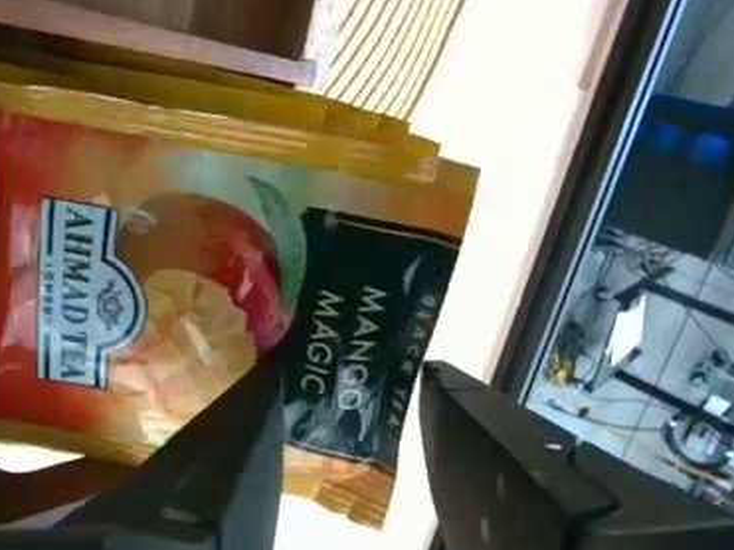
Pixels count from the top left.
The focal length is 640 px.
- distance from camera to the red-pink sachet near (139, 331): 97mm
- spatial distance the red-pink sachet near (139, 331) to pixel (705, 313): 3330mm
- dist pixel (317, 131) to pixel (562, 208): 283mm
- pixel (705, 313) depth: 3042mm
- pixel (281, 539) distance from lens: 285mm
